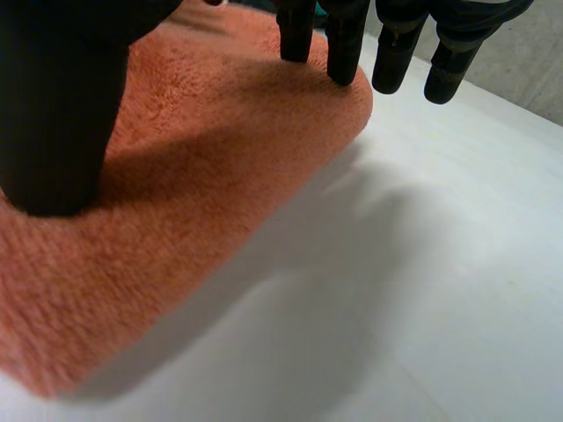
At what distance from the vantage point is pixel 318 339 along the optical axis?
0.119 meters

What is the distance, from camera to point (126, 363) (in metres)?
0.099

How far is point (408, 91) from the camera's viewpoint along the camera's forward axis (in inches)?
15.73

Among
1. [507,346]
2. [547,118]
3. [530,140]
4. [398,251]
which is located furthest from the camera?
[547,118]

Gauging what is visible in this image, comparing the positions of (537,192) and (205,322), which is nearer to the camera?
(205,322)

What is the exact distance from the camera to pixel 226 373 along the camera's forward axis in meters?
0.104

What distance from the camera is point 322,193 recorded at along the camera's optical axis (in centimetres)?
18.6

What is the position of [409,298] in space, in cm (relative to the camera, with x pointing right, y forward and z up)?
(5.4, 14.3, -3.7)

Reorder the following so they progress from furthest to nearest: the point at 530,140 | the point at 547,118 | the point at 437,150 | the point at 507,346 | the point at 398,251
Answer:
the point at 547,118 > the point at 530,140 > the point at 437,150 > the point at 398,251 > the point at 507,346

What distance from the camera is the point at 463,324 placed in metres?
0.138

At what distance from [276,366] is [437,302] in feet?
0.251

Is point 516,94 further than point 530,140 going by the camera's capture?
Yes

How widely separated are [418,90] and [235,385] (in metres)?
0.411

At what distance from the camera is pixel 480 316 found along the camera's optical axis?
0.471 feet

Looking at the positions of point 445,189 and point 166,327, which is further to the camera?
point 445,189

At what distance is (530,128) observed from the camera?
1.392 ft

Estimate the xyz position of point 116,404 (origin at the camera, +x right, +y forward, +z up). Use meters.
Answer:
(-0.043, 0.091, -0.052)

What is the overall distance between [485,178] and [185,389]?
0.823 feet

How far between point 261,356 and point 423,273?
86mm

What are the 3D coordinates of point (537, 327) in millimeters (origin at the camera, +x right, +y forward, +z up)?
(111, 147, -51)

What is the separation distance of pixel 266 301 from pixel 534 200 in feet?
0.751

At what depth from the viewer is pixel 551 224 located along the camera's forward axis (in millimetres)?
225

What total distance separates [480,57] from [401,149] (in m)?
0.434
